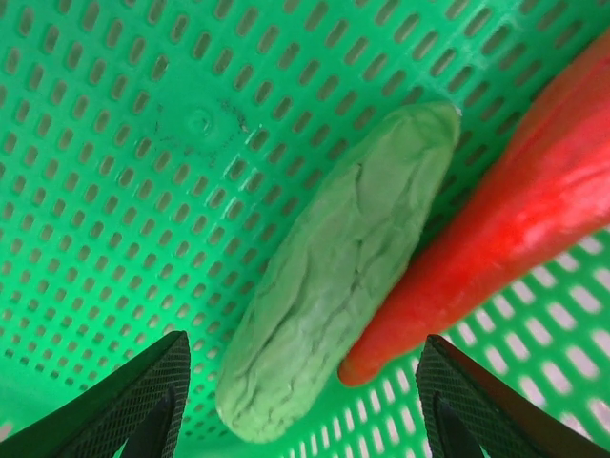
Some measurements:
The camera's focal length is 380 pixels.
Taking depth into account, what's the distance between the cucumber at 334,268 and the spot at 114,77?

It comes to 8.0 cm.

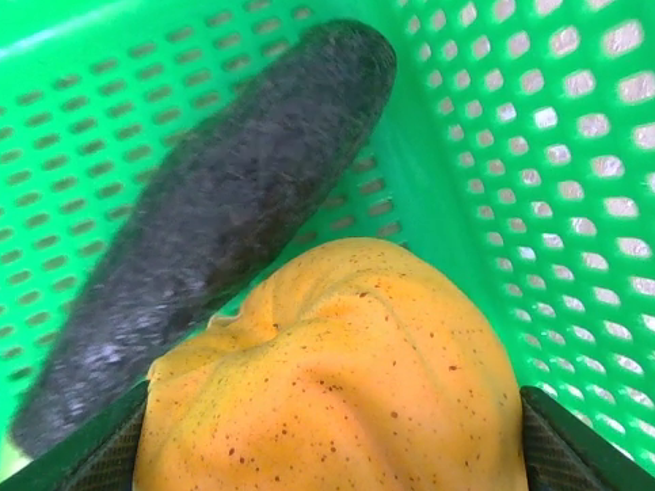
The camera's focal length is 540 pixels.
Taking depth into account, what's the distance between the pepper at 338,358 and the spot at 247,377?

It comes to 1.4 cm.

